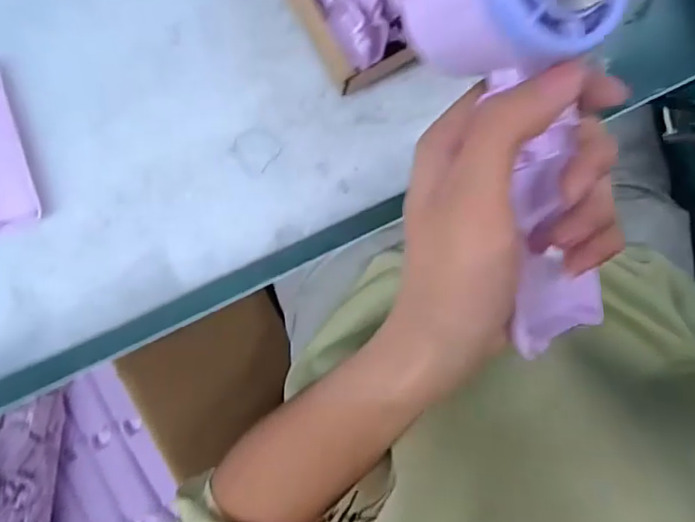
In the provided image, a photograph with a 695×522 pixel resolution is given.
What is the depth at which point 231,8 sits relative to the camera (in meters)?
0.304

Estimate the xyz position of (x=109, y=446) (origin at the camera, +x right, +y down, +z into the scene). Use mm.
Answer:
(-265, 200, 580)

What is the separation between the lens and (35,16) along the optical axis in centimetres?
29.7

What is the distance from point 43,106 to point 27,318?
5.62 inches

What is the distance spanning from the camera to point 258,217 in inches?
12.68

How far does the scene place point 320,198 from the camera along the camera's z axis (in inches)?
12.61

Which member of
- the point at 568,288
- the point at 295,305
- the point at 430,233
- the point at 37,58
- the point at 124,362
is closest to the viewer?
the point at 430,233

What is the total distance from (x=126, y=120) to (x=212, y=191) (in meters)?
0.072

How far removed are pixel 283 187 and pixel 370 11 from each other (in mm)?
123

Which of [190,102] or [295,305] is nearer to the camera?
[190,102]

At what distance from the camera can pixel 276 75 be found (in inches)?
12.12

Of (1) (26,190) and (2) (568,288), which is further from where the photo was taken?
(1) (26,190)

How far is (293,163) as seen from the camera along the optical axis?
31.7 centimetres

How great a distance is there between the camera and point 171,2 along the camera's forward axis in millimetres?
303

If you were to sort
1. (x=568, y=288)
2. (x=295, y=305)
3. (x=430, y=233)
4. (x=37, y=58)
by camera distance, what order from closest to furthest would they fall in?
(x=430, y=233) < (x=568, y=288) < (x=37, y=58) < (x=295, y=305)

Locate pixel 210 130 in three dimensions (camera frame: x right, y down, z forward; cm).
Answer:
(-8.5, -8.1, 30.9)

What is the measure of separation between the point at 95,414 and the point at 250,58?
443 millimetres

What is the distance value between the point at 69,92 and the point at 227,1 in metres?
0.116

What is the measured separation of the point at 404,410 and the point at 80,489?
50.9 cm

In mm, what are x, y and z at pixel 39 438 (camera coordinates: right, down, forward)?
(-309, 174, 514)

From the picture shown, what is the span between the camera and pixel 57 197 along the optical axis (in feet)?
1.040

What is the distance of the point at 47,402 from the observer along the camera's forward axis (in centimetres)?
51.9

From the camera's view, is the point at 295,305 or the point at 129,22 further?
the point at 295,305
